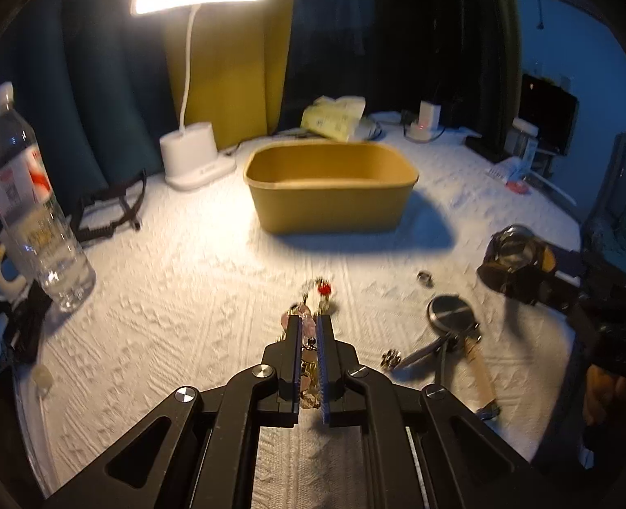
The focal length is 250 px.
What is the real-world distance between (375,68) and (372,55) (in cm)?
4.4

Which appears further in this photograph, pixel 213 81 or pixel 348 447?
pixel 213 81

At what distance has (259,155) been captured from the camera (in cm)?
26.4

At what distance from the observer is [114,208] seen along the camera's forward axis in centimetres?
29.3

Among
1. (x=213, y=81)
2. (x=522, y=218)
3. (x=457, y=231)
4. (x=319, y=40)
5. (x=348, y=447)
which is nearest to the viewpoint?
(x=348, y=447)

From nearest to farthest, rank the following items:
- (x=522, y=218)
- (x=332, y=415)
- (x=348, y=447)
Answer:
(x=332, y=415) < (x=348, y=447) < (x=522, y=218)

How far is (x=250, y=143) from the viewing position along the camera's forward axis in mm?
449

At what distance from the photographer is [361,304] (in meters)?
0.181

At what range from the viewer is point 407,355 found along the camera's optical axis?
0.489 ft

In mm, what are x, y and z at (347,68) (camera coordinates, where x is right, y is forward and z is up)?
(92, 512, 477)

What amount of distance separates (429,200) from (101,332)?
0.375 m

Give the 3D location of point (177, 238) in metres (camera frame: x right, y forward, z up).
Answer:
(-0.143, 0.237, 0.017)

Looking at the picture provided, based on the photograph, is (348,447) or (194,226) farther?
(194,226)

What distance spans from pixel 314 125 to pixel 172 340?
43.1 cm

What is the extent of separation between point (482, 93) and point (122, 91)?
115.1cm

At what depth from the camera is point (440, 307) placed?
0.166 metres

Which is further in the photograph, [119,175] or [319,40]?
[319,40]

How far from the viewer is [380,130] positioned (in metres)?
0.488

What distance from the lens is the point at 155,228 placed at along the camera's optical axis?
0.252 m

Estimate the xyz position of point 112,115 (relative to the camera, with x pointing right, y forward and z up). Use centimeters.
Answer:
(-31.4, 25.5, 22.1)

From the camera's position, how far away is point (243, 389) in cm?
6.8

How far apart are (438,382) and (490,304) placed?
9.3cm

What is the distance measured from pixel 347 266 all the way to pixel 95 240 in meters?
0.311
